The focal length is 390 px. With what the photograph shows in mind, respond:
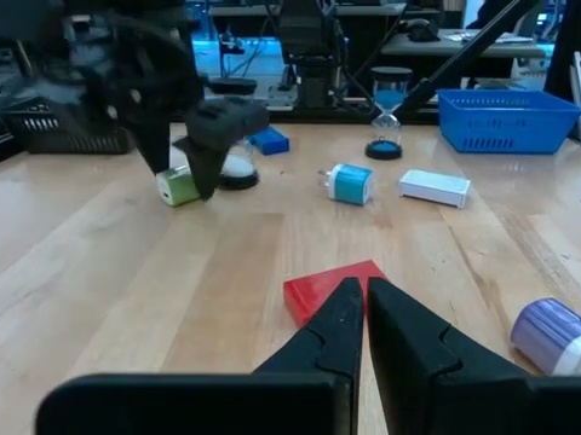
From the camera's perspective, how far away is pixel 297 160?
0.462 m

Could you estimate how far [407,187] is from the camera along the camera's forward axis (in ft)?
1.192

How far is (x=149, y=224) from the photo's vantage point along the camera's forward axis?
13.53 inches

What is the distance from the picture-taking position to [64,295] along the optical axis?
0.265 metres

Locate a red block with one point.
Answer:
[327, 290]

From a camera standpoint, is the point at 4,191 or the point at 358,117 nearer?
the point at 4,191

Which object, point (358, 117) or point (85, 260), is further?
point (358, 117)

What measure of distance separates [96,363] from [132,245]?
11.5cm

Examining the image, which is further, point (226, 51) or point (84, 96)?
point (226, 51)

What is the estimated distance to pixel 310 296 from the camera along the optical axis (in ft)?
0.744

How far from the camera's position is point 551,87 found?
0.530 metres

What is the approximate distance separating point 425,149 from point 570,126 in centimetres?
16.8

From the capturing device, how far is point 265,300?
251mm

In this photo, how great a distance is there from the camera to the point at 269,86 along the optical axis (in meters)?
0.699

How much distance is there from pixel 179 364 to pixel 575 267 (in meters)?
0.272

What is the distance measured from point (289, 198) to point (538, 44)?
2.549 ft

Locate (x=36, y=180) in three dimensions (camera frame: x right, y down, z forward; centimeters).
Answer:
(-26.5, -3.9, 43.3)

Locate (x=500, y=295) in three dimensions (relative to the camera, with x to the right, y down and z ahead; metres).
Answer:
(0.136, 0.051, 0.242)
